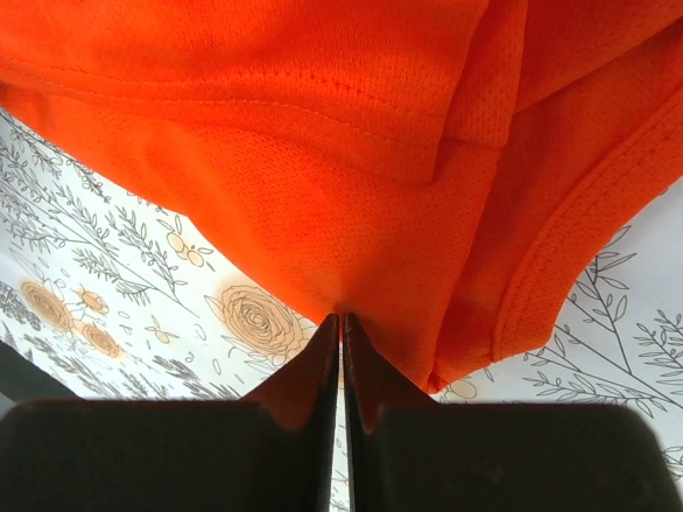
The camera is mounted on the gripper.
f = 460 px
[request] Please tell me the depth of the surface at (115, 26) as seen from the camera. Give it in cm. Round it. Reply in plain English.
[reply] Looks like 10 cm.
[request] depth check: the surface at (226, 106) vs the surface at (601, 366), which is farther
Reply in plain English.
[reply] Probably the surface at (601, 366).
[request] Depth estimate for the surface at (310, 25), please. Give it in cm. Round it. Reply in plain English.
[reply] Depth: 9 cm.
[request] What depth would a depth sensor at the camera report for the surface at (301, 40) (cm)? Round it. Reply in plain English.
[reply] 9 cm.
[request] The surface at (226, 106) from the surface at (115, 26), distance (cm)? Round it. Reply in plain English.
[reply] roughly 3 cm
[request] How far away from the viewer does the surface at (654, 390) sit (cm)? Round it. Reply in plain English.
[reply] It's 14 cm away.
